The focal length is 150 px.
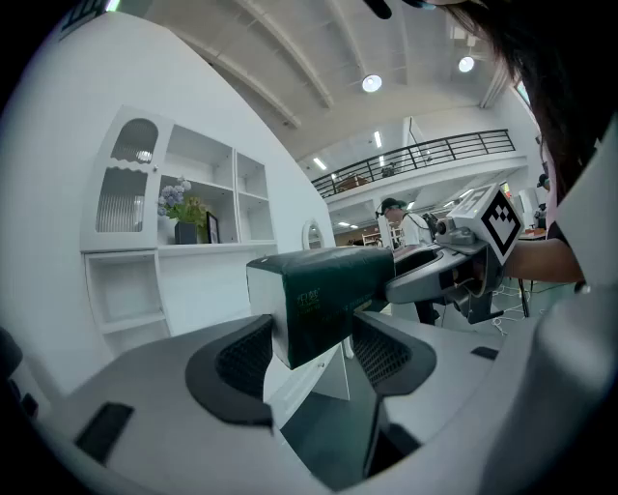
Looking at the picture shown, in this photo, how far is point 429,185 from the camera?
3.342m

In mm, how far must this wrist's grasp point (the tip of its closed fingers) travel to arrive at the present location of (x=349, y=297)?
27

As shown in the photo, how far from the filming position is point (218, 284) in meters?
0.809

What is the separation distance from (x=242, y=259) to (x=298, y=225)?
901mm

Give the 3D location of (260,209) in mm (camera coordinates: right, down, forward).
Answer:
(-382, -266, 1051)

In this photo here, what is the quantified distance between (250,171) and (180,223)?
2.394 ft

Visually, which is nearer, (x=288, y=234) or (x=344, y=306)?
(x=344, y=306)

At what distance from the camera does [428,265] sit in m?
0.136

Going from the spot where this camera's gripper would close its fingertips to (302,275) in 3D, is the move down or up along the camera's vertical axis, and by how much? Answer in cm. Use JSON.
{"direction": "up", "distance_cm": 3.2}

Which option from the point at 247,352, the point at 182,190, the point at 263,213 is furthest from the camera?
the point at 263,213

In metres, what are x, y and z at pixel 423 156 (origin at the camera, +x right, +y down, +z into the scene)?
(3.532, -2.777, 3.482)

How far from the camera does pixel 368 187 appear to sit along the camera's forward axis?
406.6 cm

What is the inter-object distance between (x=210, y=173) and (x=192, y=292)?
2.608ft

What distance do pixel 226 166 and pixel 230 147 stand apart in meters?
0.127

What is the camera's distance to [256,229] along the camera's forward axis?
1078mm

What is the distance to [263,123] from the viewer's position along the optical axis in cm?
150.7

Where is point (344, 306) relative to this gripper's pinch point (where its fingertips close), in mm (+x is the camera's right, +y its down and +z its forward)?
(20, -2, 4)

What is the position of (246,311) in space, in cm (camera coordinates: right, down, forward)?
(-45.6, 48.0, 93.4)

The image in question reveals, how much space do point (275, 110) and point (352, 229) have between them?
18.604 feet

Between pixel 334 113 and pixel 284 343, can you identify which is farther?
pixel 334 113

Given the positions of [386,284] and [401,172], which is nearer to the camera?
[386,284]

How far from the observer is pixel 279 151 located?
1.727 meters

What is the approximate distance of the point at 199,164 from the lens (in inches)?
30.54

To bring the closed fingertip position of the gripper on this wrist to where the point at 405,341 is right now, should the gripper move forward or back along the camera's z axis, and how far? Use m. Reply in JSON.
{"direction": "back", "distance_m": 0.048}

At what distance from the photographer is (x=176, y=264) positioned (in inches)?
24.06

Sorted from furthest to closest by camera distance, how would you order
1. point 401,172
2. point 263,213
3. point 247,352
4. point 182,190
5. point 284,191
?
point 401,172, point 284,191, point 263,213, point 182,190, point 247,352

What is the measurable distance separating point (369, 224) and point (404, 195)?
2.208 meters
